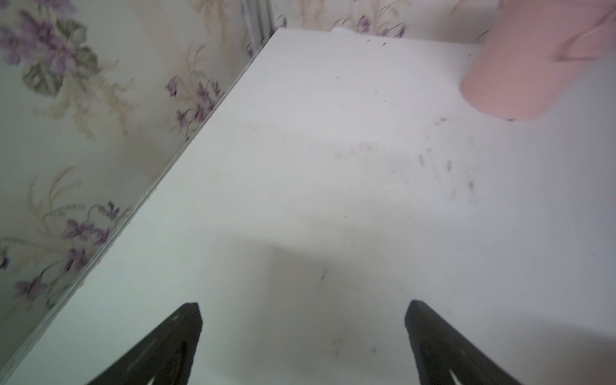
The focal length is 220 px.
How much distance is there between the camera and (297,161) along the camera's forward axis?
0.758ft

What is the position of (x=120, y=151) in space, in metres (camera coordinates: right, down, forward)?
(-0.207, -0.040, 0.244)

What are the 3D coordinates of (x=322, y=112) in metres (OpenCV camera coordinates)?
(0.023, -0.091, 0.271)

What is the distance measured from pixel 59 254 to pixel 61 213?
0.128 feet

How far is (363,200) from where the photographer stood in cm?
20.0

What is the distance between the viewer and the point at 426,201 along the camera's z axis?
19.5cm

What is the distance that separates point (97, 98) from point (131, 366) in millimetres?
255

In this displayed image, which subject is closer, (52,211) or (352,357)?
(352,357)

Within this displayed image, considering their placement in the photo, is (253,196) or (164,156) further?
(164,156)

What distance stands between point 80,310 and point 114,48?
0.23 m

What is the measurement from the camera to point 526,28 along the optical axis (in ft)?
0.60

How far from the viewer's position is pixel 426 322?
80 millimetres

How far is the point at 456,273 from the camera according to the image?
162 millimetres

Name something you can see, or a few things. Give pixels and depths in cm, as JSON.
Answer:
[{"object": "pink pen cup", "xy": [533, 66], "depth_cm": 19.6}]

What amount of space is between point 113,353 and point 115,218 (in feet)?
0.50

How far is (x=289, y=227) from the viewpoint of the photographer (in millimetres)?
191

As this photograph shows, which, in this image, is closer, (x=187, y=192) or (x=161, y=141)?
(x=187, y=192)

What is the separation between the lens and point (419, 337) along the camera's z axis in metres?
0.09
